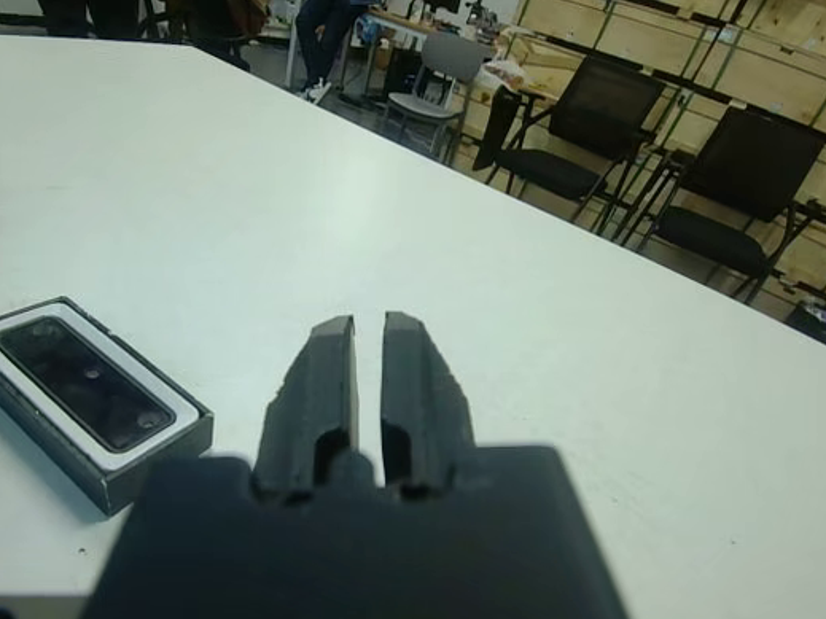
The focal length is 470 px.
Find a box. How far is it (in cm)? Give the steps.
Location: (97, 406)
Endpoints: (35, 438), (127, 345)
Size in the image = √((127 - 35)² + (438 - 345)²) = 131 px
True size ≈ 5.1 cm
Depth = focal length × true size / size in the image = 470 × 5.1 / 131 = 18.3 cm
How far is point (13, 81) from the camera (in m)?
0.508
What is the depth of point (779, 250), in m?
1.929
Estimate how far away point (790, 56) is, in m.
2.045
